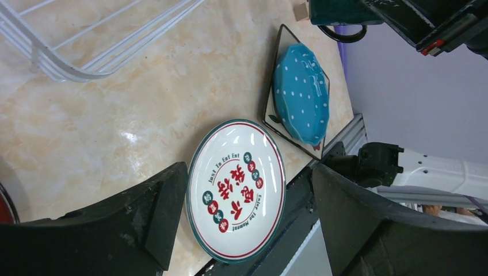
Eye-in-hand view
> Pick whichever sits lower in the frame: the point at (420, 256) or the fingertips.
The point at (420, 256) is lower in the frame.
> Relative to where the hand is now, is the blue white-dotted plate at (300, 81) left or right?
That's right.
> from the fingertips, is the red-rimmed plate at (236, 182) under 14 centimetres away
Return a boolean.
False
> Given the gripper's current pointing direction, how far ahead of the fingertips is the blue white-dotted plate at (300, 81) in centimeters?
About 31.9 centimetres.
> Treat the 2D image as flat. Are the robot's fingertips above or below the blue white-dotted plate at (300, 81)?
The robot's fingertips appear below the blue white-dotted plate at (300, 81) in the 2D image.
